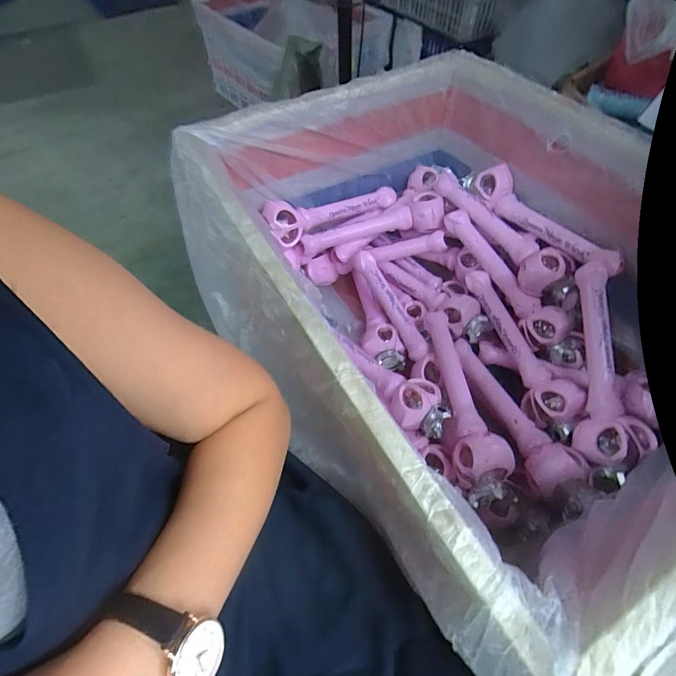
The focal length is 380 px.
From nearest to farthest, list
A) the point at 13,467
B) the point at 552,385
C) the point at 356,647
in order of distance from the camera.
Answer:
the point at 13,467
the point at 356,647
the point at 552,385

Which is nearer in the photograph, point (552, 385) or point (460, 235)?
point (552, 385)

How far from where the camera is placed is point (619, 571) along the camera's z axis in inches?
12.13

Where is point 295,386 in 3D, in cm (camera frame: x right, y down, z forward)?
(-5.2, 6.1, 46.9)

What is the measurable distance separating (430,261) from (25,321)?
0.854m

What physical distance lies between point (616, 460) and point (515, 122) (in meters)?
0.622

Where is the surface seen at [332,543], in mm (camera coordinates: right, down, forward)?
(-6, 207, 380)

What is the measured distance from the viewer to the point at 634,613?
26.6cm

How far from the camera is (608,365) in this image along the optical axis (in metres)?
0.622

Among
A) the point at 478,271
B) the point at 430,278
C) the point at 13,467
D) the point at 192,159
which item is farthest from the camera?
the point at 430,278

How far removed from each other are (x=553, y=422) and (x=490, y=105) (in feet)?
2.118

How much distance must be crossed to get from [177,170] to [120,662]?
600mm

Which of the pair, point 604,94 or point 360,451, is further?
point 604,94

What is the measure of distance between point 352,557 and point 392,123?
31.94 inches

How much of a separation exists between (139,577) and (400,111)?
2.901 ft

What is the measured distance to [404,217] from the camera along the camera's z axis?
841 millimetres

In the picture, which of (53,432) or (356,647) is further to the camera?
(356,647)

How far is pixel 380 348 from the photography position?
0.776 metres

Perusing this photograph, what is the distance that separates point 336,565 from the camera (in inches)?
14.64

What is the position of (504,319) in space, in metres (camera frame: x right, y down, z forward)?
(0.333, -0.037, 0.752)

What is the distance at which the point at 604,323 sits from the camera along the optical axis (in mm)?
636

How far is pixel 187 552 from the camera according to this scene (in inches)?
8.50

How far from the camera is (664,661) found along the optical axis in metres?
0.269
